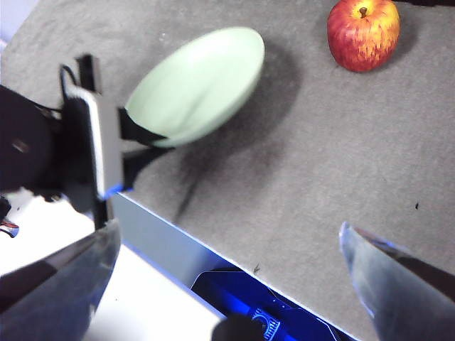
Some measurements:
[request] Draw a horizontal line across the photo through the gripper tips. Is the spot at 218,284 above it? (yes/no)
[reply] No.
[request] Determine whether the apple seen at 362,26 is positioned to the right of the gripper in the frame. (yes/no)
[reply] Yes.
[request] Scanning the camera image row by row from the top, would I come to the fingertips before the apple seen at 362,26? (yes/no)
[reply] No.
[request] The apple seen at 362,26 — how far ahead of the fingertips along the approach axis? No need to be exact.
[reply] 22cm in the pointing direction.
